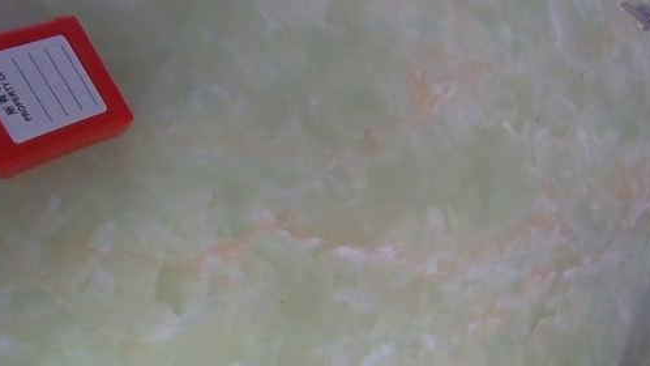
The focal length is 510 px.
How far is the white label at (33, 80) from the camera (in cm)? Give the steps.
Actual span ≈ 2.7 cm
Endpoints: (21, 46), (51, 130)
Span in pixels = √((51 − 21)² + (130 − 46)²) = 89 px
Distance from the camera = focal length × actual span ÷ span in pixels = 510 × 2.7 ÷ 89 = 15.5 cm
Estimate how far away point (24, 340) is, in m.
0.174
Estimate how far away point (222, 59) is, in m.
0.220
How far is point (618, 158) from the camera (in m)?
0.398
